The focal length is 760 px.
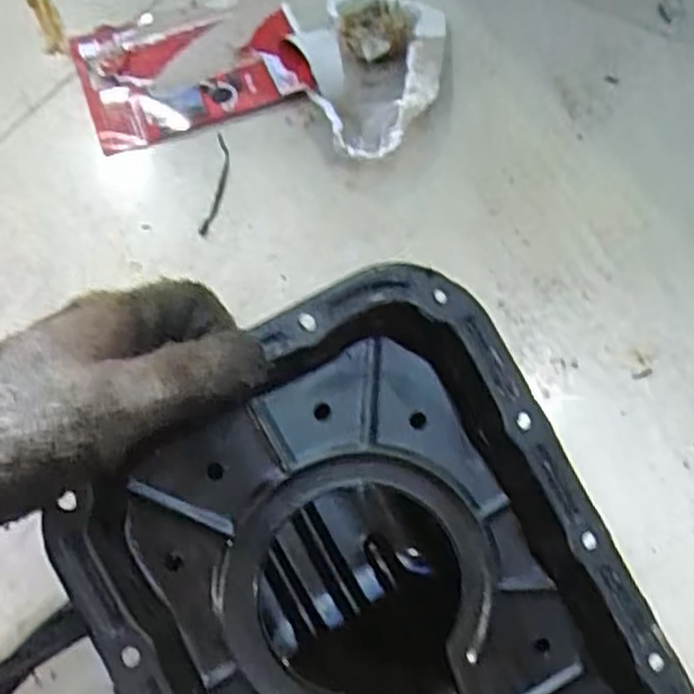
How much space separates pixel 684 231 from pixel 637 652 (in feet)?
1.207

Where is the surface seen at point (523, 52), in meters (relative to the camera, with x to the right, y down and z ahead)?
(0.156, -0.261, 0.678)

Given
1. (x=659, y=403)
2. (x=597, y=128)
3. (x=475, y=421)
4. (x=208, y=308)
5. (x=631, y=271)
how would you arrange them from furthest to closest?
(x=597, y=128), (x=631, y=271), (x=659, y=403), (x=475, y=421), (x=208, y=308)

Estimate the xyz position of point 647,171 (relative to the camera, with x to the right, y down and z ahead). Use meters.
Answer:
(0.242, -0.141, 0.620)

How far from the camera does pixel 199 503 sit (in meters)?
0.348

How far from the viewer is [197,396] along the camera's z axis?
0.944 feet

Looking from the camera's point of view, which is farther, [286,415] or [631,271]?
[631,271]

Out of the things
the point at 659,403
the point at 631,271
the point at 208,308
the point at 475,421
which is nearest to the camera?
the point at 208,308

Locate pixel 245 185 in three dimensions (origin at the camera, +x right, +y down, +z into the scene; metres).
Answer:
(-0.082, -0.131, 0.615)

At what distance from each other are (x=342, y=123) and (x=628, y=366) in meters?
0.290

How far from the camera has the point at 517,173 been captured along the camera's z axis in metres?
0.624

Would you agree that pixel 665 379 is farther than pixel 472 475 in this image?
Yes

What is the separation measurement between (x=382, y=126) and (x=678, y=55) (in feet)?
0.887

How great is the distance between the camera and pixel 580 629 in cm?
36.6

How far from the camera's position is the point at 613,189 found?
2.023 ft

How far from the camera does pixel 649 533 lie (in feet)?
1.561

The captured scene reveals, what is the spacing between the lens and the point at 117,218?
595mm

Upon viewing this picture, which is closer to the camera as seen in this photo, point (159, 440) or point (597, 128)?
point (159, 440)

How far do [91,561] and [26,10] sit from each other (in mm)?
575

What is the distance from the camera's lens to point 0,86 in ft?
2.120

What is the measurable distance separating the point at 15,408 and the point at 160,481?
8.9cm

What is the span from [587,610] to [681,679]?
0.153 feet

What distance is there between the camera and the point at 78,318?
0.297 metres
